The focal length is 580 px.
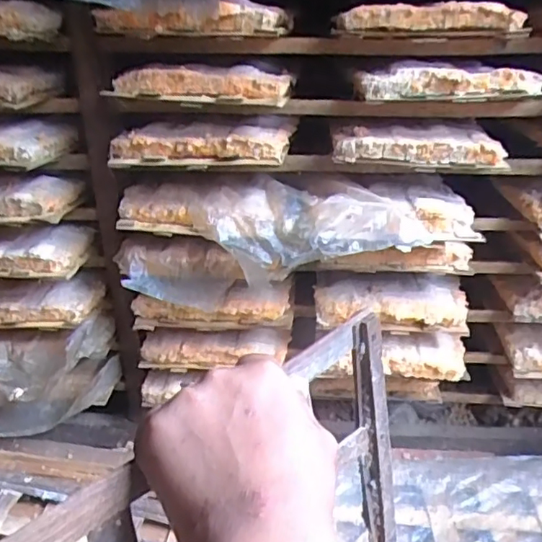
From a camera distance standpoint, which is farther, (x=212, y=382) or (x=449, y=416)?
(x=449, y=416)

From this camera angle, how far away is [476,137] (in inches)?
29.80

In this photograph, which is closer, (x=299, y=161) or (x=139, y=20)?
(x=139, y=20)

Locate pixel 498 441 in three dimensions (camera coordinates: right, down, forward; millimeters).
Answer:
(385, 288, 975)

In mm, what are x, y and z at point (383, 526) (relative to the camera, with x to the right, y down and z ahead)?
(81, 185, 418)

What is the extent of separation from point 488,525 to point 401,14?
64.6 cm

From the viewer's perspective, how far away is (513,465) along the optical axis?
2.727ft

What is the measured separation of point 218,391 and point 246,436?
0.026m

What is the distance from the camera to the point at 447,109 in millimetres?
760

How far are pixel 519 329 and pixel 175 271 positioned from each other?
0.536 m

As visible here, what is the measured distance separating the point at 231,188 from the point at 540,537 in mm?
611

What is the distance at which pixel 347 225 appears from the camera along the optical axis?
2.390 feet

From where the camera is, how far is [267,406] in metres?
0.261

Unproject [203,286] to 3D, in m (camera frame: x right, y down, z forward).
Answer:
(-0.095, 0.022, 0.814)

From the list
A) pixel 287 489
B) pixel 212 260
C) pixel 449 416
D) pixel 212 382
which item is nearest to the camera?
pixel 287 489

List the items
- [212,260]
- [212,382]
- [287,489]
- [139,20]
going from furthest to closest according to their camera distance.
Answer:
[212,260] > [139,20] > [212,382] > [287,489]

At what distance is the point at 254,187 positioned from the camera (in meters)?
0.833

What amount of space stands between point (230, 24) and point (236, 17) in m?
0.011

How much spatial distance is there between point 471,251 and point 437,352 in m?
0.159

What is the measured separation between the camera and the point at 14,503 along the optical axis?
739 mm

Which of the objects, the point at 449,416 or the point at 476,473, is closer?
the point at 476,473

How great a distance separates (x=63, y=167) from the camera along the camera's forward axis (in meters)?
0.846

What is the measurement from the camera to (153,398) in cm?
90.4
